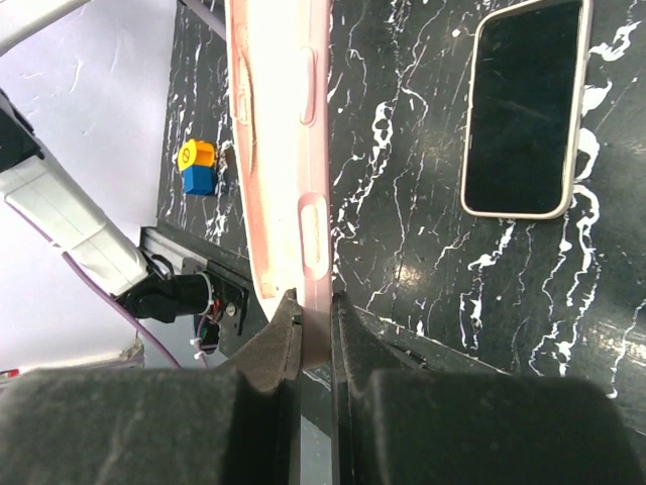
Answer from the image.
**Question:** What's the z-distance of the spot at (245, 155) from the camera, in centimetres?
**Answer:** Roughly 16.7 cm

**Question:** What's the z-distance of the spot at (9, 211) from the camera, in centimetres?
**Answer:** Roughly 66.7 cm

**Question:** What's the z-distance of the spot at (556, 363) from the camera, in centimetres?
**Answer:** Roughly 27.1 cm

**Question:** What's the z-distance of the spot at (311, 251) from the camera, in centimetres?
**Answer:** Roughly 11.7 cm

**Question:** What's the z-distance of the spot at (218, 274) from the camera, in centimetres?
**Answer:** Roughly 60.6 cm

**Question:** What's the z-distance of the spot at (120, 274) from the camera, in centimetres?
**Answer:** Roughly 47.5 cm

